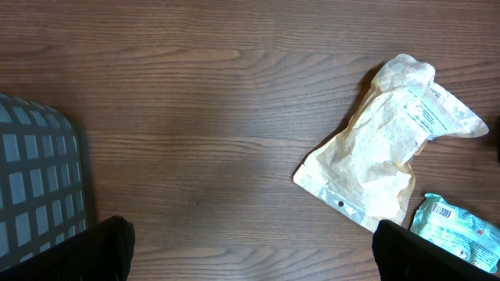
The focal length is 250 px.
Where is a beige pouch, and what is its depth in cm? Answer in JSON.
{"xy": [355, 172], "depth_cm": 33.1}
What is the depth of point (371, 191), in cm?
33.4
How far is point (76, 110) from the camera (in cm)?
35.6
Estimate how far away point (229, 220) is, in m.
0.365
